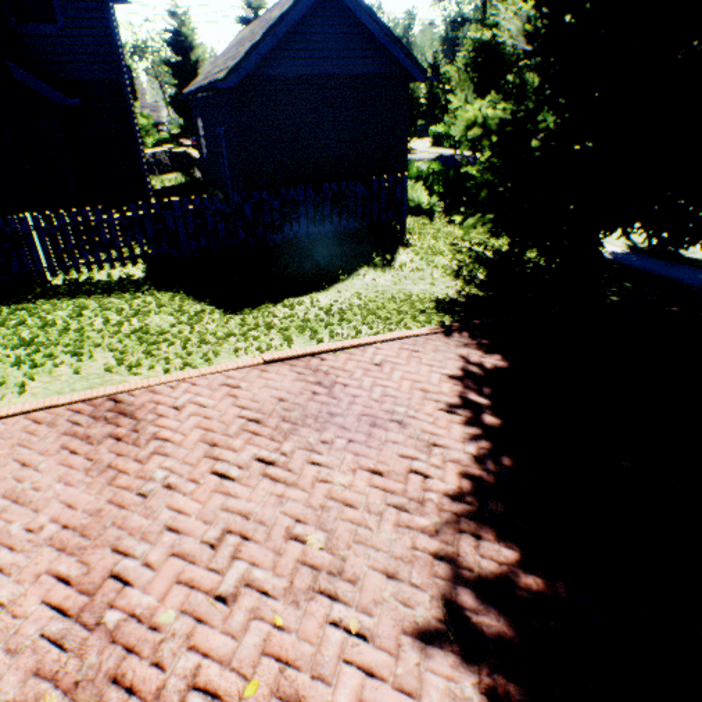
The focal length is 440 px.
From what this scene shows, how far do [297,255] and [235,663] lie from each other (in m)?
7.95

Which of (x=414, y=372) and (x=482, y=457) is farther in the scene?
(x=414, y=372)

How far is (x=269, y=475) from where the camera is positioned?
4.35 meters

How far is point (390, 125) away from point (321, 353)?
30.4 feet

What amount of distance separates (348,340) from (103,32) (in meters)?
9.08

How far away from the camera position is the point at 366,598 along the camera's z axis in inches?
132

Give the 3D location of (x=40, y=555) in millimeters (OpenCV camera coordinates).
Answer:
(-2433, 1594, 3527)

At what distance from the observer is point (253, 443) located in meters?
4.74

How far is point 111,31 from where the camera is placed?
917 centimetres

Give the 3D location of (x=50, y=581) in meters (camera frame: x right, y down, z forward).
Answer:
(-2.22, 1.70, 3.35)

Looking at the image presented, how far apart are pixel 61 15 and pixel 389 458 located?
37.0 ft

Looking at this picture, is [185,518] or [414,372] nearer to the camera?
[185,518]

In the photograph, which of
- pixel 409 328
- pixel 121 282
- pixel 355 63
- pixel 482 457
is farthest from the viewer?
pixel 355 63

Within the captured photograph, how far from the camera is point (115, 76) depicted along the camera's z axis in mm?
9574

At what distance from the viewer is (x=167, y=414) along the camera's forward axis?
5.11 meters

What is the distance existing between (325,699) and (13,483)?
3.41m

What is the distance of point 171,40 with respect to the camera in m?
30.2

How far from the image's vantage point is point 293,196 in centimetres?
956

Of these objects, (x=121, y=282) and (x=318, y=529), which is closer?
(x=318, y=529)

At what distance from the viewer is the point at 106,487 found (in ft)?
13.6

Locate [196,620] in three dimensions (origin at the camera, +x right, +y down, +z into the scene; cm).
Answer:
(-106, 183, 315)

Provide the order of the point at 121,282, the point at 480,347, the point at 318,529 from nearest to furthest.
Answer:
the point at 318,529
the point at 480,347
the point at 121,282

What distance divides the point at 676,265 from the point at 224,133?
1306 cm
